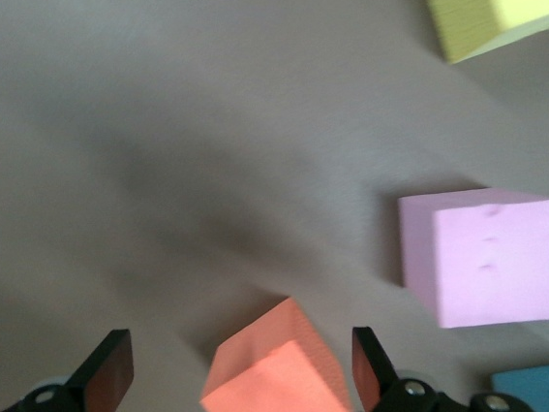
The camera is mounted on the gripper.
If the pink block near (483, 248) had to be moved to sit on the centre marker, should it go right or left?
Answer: left
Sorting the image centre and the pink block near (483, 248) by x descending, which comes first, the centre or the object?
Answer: the object
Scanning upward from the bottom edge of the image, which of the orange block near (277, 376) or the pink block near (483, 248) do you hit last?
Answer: the pink block
